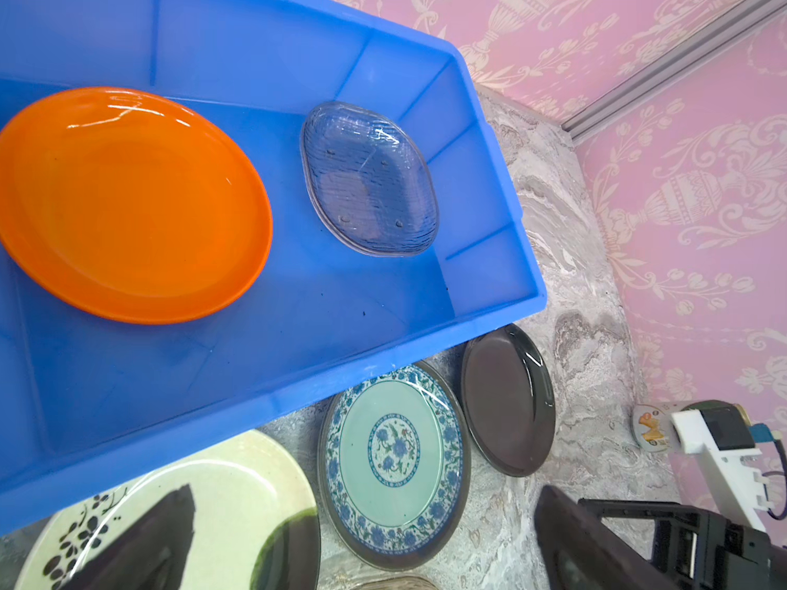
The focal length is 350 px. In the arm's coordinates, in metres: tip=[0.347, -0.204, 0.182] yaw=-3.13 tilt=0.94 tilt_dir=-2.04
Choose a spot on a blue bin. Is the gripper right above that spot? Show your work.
Blue bin: pixel (48, 400)
Going straight down, the gripper lands at: (223, 466)
Gap right in the picture: about -0.093 m
Gap up in the picture: about 0.033 m
Picture right, in the arm's axes = (cos(yaw), sin(yaw)) = (cos(-3.13), sin(-3.13)) = (-1.000, -0.012)
Picture up, in the arm's axes = (-sin(yaw), cos(yaw)) = (0.012, -1.000)
Move = gap right * picture right + gap up * picture up = -0.093 * (-1.000, -0.012) + 0.033 * (0.012, -1.000) = (0.093, -0.032) m
Goal = tip + move = (0.347, -0.204) + (0.093, -0.032) = (0.440, -0.236) m
Length of the move = sqrt(0.093^2 + (-0.032)^2) = 0.098 m
Lined up (within 0.02 m)? 0.098 >= 0.02, so no
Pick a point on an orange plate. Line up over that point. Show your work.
Orange plate: pixel (128, 204)
Going straight down, the gripper lands at: (223, 466)
Gap right in the picture: about -0.076 m
Gap up in the picture: about 0.145 m
Picture right, in the arm's axes = (cos(yaw), sin(yaw)) = (cos(-3.13), sin(-3.13)) = (-1.000, -0.012)
Picture up, in the arm's axes = (-sin(yaw), cos(yaw)) = (0.012, -1.000)
Move = gap right * picture right + gap up * picture up = -0.076 * (-1.000, -0.012) + 0.145 * (0.012, -1.000) = (0.078, -0.144) m
Goal = tip + move = (0.347, -0.204) + (0.078, -0.144) = (0.425, -0.348) m
Length of the move = sqrt(0.078^2 + (-0.144)^2) = 0.164 m
Lined up before the move (within 0.02 m)? 0.164 >= 0.02, so no
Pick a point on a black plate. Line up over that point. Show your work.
Black plate: pixel (509, 407)
Going straight down, the gripper lands at: (223, 466)
Gap right in the picture: about 0.294 m
Gap up in the picture: about 0.043 m
Picture right, in the arm's axes = (cos(yaw), sin(yaw)) = (cos(-3.13), sin(-3.13)) = (-1.000, -0.012)
Picture up, in the arm's axes = (-sin(yaw), cos(yaw)) = (0.012, -1.000)
Move = gap right * picture right + gap up * picture up = 0.294 * (-1.000, -0.012) + 0.043 * (0.012, -1.000) = (-0.293, -0.047) m
Goal = tip + move = (0.347, -0.204) + (-0.293, -0.047) = (0.054, -0.251) m
Length of the move = sqrt((-0.293)^2 + (-0.047)^2) = 0.297 m
Lined up before the move (within 0.02 m)? 0.297 >= 0.02, so no
